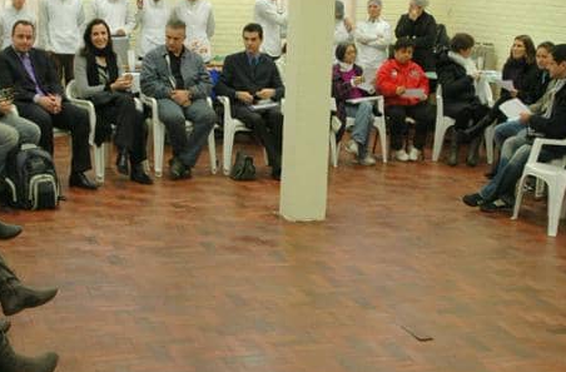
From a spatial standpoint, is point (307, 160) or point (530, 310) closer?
point (530, 310)

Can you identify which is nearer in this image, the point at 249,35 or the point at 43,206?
the point at 43,206

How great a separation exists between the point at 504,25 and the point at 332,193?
4.76 metres

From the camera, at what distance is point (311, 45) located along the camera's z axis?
7710mm

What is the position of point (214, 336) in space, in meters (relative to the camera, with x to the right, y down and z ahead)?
(-0.34, 0.74, 5.12)

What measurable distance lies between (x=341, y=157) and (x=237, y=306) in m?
5.31

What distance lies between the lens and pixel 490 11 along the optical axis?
1300 centimetres

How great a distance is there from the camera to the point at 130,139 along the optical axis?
30.0 feet

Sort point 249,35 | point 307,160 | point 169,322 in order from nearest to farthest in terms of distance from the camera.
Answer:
point 169,322, point 307,160, point 249,35

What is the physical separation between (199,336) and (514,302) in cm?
190

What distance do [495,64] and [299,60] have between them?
18.7 ft

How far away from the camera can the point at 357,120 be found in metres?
10.5

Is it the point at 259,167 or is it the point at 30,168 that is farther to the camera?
the point at 259,167

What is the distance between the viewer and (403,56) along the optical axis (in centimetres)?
1070

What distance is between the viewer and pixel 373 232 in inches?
296

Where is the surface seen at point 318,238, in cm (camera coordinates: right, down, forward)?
(25, 37, 728)

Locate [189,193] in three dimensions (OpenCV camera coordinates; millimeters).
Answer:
(-778, 64, 8711)

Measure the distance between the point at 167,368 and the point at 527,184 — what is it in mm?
5466

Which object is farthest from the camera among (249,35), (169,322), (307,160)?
(249,35)

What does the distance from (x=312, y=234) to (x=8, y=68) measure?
10.3 feet

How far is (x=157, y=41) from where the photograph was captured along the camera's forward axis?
1195cm

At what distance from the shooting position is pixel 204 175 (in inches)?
378

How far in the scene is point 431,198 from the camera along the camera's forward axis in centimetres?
883
